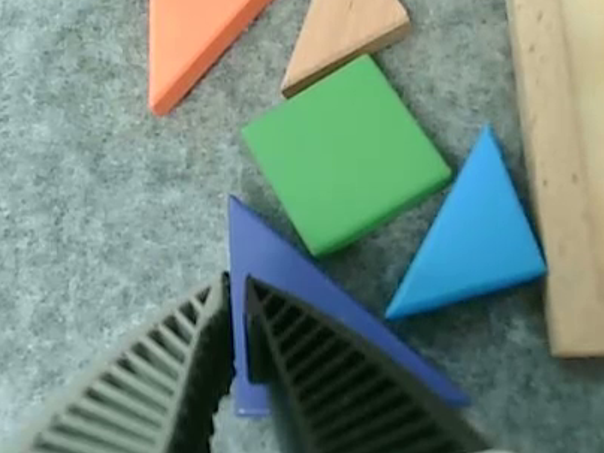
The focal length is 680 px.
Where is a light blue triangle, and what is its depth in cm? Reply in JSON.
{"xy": [473, 232], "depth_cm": 13.7}
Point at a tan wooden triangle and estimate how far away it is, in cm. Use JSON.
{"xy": [344, 9], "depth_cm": 16.2}
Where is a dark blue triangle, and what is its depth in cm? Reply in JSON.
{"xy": [274, 263], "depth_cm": 14.3}
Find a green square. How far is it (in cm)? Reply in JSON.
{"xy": [344, 153], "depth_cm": 14.9}
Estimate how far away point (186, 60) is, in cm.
16.5
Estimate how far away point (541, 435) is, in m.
0.140
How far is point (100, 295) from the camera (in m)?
0.160
